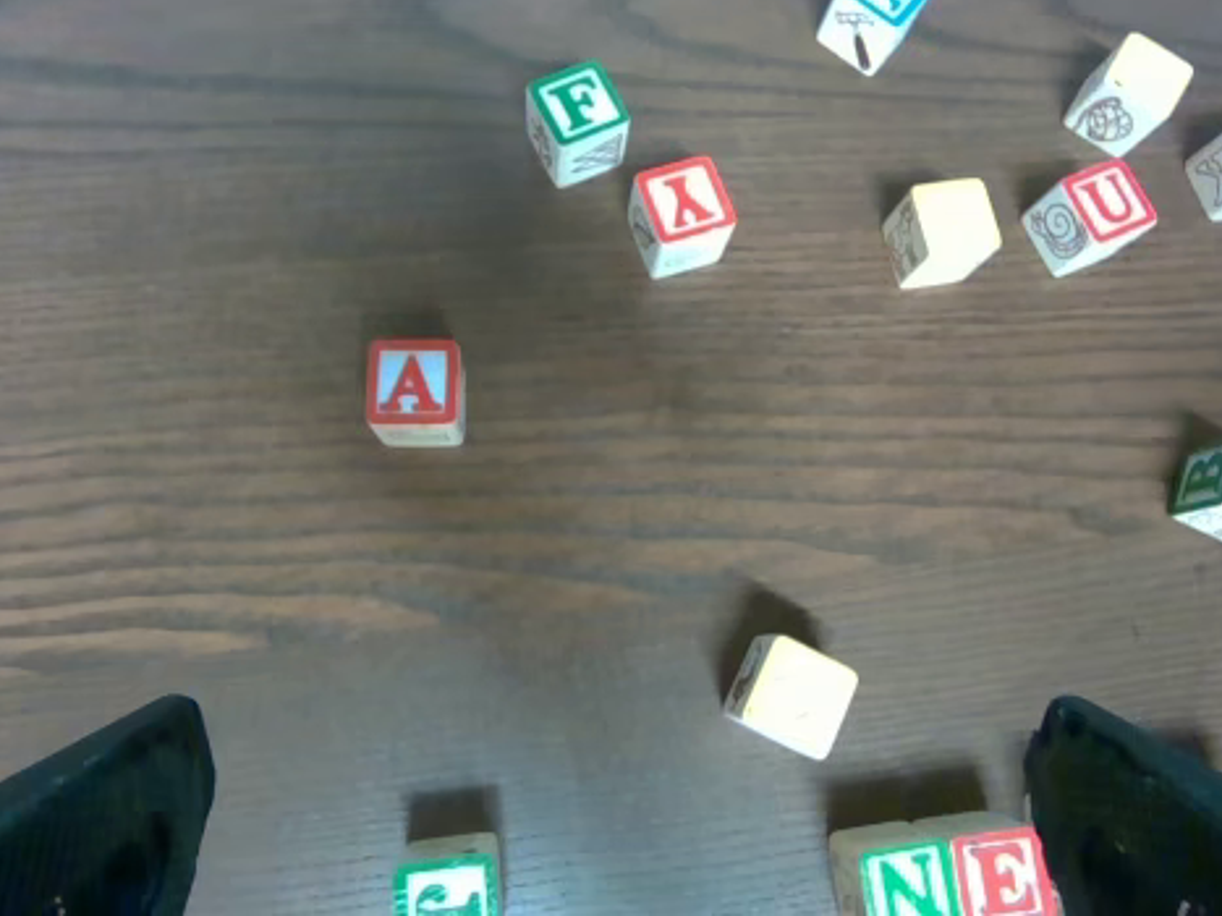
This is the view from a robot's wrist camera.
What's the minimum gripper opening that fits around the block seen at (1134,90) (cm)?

3.4

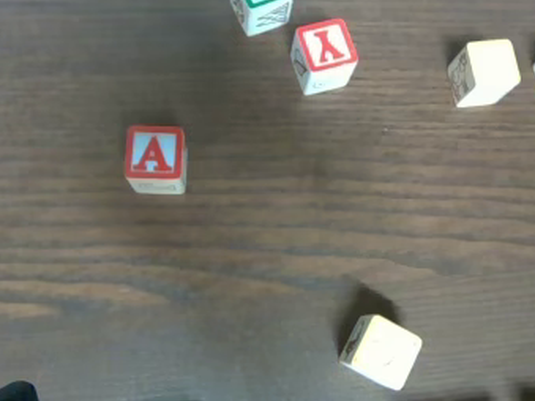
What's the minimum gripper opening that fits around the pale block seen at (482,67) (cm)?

4.1

